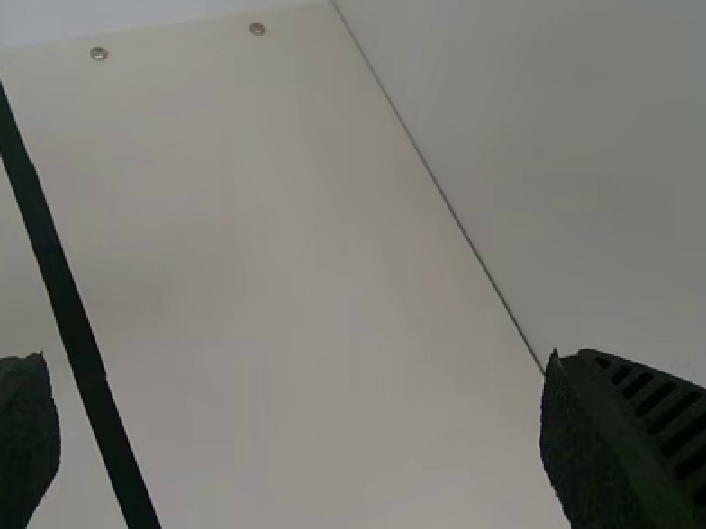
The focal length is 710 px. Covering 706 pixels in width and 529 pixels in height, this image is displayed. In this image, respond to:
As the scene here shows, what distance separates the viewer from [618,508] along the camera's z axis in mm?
82

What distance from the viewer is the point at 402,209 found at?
0.591 metres

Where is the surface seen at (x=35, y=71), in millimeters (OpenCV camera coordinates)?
(-251, -152, 570)

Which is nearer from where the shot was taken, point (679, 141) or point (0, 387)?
point (0, 387)

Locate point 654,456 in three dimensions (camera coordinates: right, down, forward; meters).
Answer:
(0.036, 0.023, 0.083)

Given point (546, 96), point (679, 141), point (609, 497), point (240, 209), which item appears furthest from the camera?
point (240, 209)

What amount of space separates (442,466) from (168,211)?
0.275 meters

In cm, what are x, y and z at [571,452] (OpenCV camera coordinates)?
(3.2, 2.7, 10.0)

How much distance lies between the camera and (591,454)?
93 millimetres

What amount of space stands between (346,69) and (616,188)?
0.299 meters

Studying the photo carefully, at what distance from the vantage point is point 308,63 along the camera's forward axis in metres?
0.645

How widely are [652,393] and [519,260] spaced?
457 mm

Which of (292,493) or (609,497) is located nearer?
(609,497)

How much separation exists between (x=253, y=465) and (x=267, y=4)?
0.420 meters

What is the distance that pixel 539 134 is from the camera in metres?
0.492

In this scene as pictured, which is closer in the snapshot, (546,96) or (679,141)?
(679,141)

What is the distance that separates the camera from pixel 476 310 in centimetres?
55.9

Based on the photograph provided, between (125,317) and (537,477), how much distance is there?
0.313 metres

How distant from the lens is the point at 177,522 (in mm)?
427

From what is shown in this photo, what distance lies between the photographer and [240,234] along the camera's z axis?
1.775 ft

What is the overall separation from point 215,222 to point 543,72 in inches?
10.08

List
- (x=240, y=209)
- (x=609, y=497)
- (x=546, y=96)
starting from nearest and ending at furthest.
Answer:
(x=609, y=497) → (x=546, y=96) → (x=240, y=209)

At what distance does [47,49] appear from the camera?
584 millimetres
